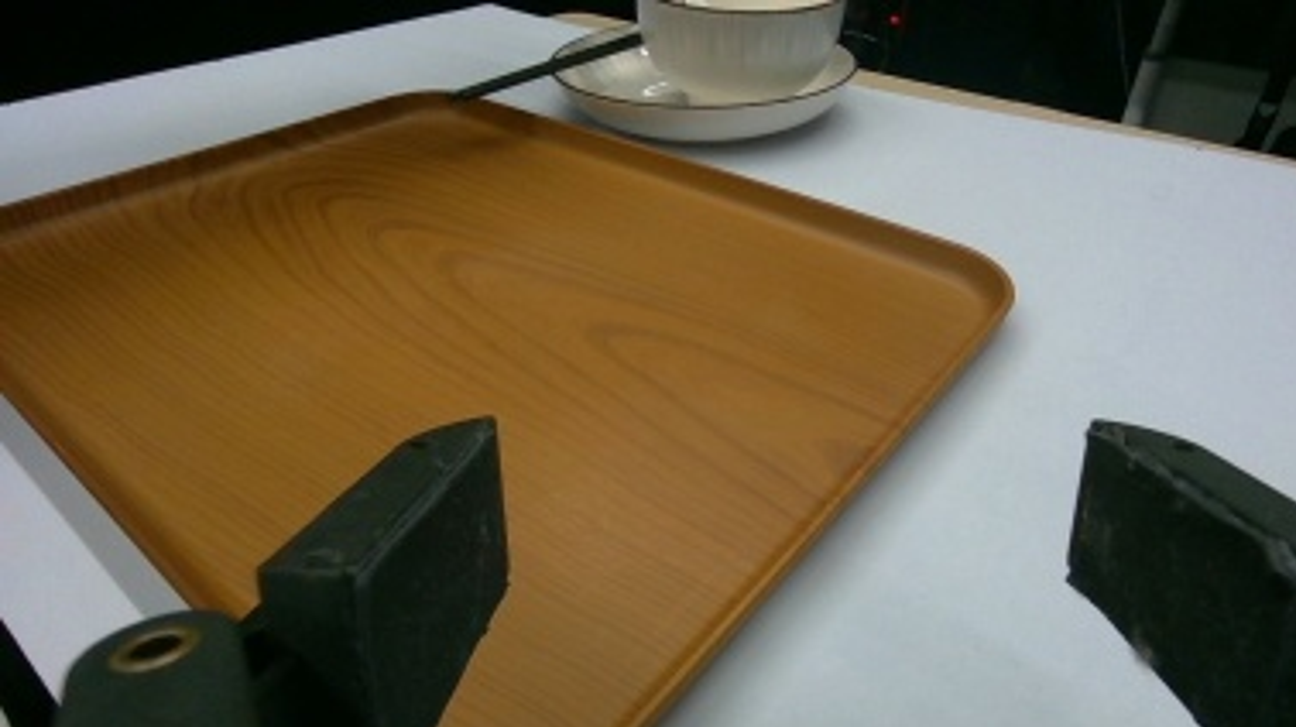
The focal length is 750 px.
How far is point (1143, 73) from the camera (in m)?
1.165
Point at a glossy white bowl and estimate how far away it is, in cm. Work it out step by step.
Pixel: (738, 49)
Edge pixels: (649, 51), (831, 51)
Apparent size = 831 - 649 = 182 px
True size ~ 9.8 cm
Distance = focal length * true size / apparent size = 750 * 9.8 / 182 = 40.4 cm
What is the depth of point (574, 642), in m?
0.172
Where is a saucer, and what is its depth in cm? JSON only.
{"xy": [687, 121], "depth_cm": 38.3}
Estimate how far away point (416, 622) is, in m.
0.072
